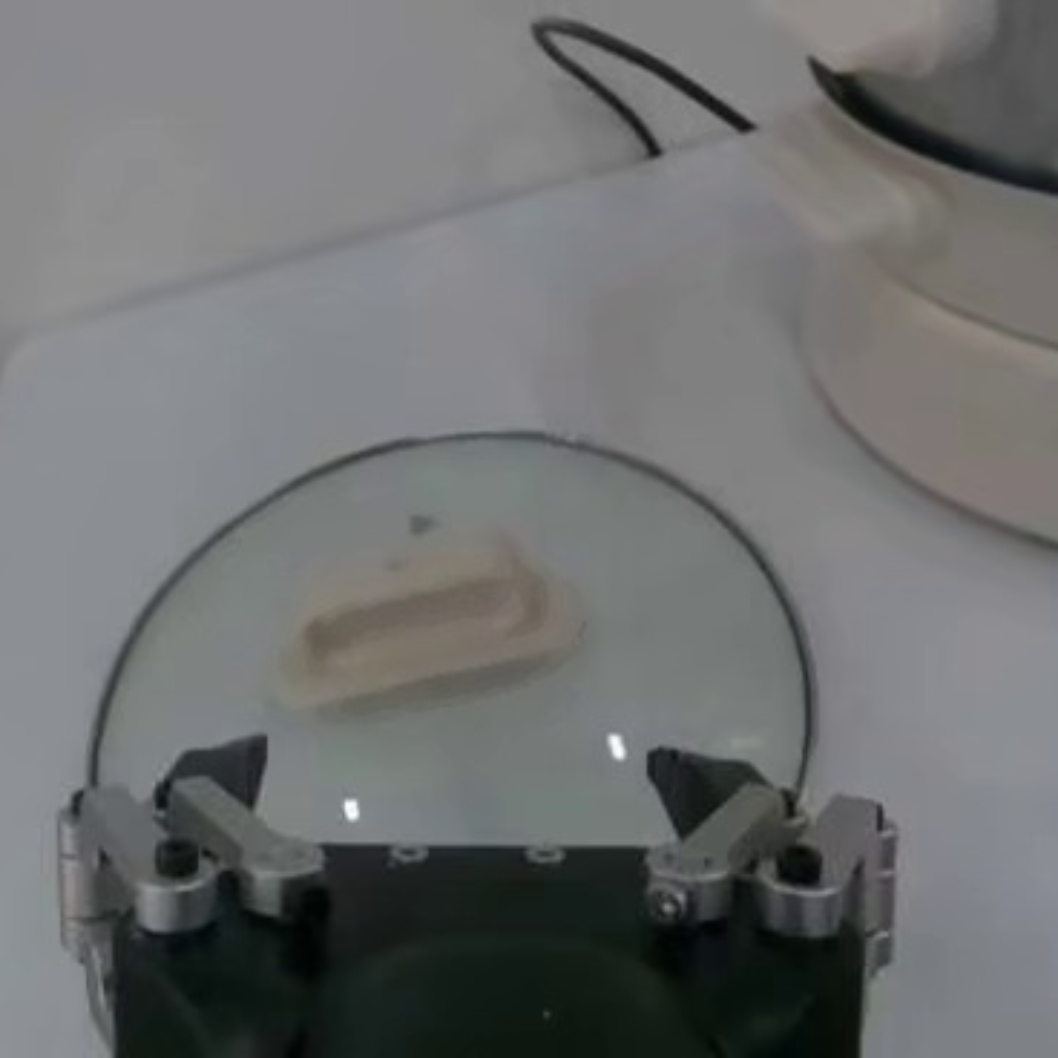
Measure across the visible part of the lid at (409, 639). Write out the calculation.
True size ≈ 27.3 cm
Edges: (130, 639), (800, 639)
Size in pixels = 800 − 130 = 670 px
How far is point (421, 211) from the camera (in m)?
0.618
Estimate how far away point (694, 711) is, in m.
0.334
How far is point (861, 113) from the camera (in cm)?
32.0
